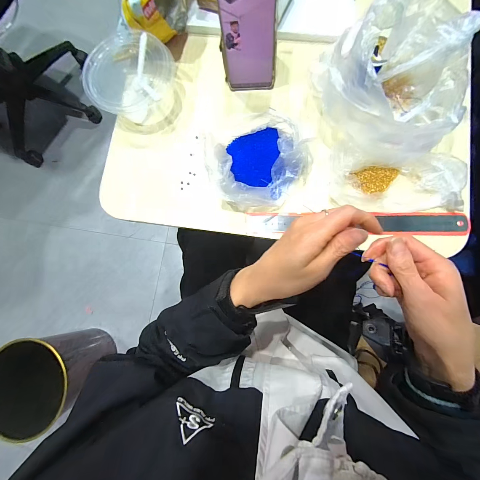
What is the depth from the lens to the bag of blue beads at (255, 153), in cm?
36.1
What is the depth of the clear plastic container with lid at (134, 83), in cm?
40.5
